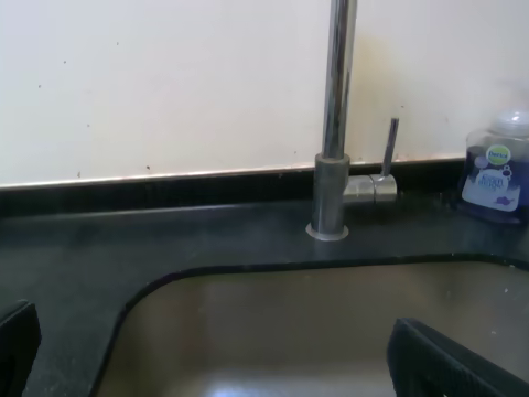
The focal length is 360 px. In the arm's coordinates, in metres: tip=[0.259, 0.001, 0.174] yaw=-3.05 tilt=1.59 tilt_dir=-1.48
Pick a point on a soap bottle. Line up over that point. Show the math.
Soap bottle: pixel (507, 165)
Where the gripper would land: below the image
Gap right in the image: about 0.309 m
Gap up in the image: about 0.305 m
Image right, in the arm's axes = (cos(yaw), sin(yaw)) = (cos(-3.05), sin(-3.05)) = (-0.996, -0.091)
Image up, in the arm's axes = (-sin(yaw), cos(yaw)) = (0.091, -0.996)
Move = gap right * image right + gap up * image up = 0.309 * (-0.996, -0.091) + 0.305 * (0.091, -0.996) = (-0.280, -0.332) m
New position = tip + move = (0.259, 0.001) + (-0.280, -0.332) = (-0.021, -0.331) m
Distance to move = sqrt((-0.280)^2 + (-0.332)^2) = 0.434 m
Lined up before the move (within 0.02 m)? 0.434 >= 0.02, so no
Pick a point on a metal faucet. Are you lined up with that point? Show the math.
Metal faucet: pixel (336, 110)
Where the gripper would land: below the image
Gap right in the image: about 0.118 m
Gap up in the image: about 0.297 m
Image right, in the arm's axes = (cos(yaw), sin(yaw)) = (cos(-3.05), sin(-3.05)) = (-0.996, -0.091)
Image up, in the arm's axes = (-sin(yaw), cos(yaw)) = (0.091, -0.996)
Move = gap right * image right + gap up * image up = 0.118 * (-0.996, -0.091) + 0.297 * (0.091, -0.996) = (-0.091, -0.307) m
New position = tip + move = (0.259, 0.001) + (-0.091, -0.307) = (0.168, -0.306) m
Distance to move = sqrt((-0.091)^2 + (-0.307)^2) = 0.320 m
Lined up (within 0.02 m)? 0.320 >= 0.02, so no
